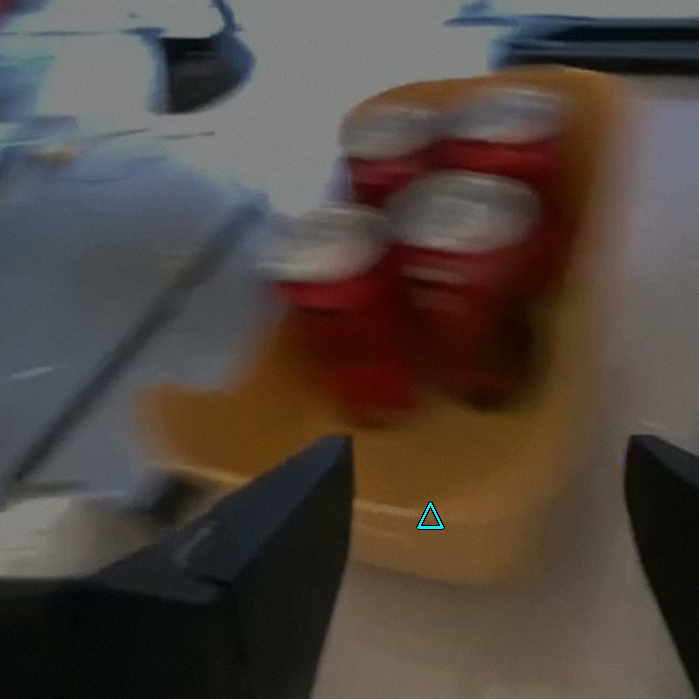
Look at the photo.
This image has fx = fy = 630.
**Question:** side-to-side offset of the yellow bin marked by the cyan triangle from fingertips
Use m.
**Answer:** left by 0.006 m

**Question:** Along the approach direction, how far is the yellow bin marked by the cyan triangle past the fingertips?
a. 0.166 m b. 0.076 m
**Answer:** b.

